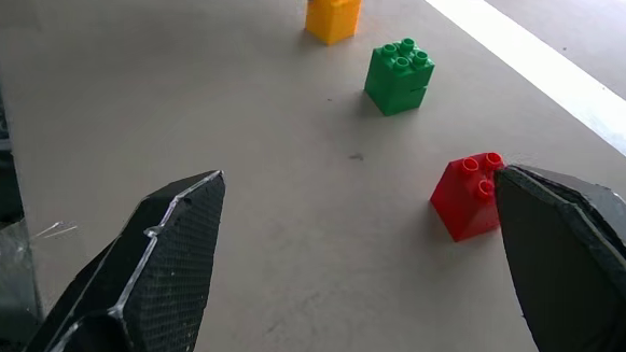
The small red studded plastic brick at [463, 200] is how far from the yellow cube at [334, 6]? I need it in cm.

17.9

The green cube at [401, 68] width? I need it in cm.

4.3

